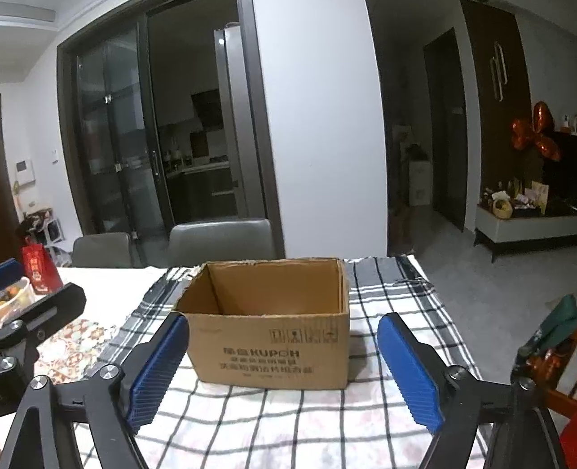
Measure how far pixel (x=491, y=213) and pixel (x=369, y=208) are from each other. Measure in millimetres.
Close to 1281 mm.
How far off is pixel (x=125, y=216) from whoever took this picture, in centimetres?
I'd estimate 178.1 cm.
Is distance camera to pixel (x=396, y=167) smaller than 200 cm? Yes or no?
No.
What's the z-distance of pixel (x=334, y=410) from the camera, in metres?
Estimated at 0.328 m.
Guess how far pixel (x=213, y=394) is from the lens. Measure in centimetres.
The camera is 37.2 cm from pixel (x=213, y=394).
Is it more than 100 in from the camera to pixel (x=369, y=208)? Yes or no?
No.
